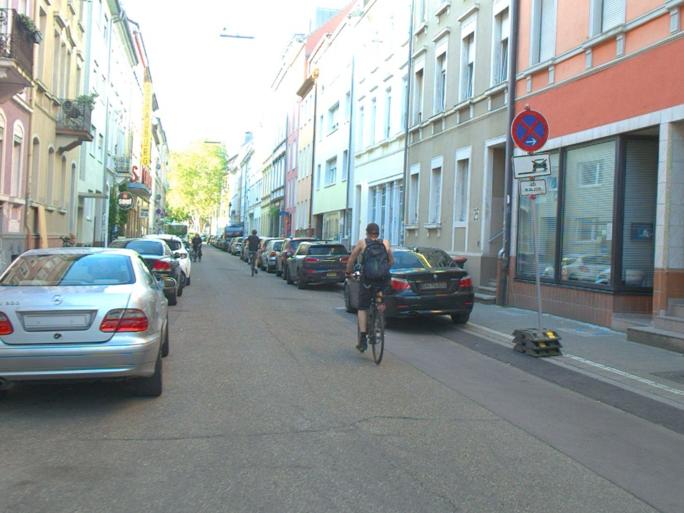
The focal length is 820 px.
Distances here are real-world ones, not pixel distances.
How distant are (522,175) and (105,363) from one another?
703 cm

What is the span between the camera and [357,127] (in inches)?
1508

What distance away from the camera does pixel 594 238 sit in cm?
1563

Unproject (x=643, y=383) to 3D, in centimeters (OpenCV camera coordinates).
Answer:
(355, 142, 974)

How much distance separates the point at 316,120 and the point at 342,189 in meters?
10.2

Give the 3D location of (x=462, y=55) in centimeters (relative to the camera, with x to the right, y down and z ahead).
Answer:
(347, -553, 2354)

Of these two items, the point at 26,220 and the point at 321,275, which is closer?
the point at 26,220

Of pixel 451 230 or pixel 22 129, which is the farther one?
pixel 451 230

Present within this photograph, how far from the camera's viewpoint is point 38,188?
2381 cm

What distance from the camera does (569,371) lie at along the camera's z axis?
1077 centimetres

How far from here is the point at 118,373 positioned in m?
7.05

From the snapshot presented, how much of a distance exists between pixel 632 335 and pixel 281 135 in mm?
59147

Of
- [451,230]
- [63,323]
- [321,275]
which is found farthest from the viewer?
[321,275]

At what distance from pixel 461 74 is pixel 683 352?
13360 millimetres

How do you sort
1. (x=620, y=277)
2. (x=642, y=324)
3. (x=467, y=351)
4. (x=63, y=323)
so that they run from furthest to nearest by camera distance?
(x=620, y=277) > (x=642, y=324) > (x=467, y=351) > (x=63, y=323)

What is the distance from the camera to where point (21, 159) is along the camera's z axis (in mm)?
21299

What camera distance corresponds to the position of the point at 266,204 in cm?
7958

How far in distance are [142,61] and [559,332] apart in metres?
54.0

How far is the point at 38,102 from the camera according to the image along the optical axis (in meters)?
23.4

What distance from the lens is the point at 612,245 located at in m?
15.1

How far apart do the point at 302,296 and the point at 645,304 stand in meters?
10.2

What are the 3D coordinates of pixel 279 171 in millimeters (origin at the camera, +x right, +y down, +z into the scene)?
(-5524, -7109, 71619)

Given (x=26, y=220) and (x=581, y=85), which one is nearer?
(x=581, y=85)
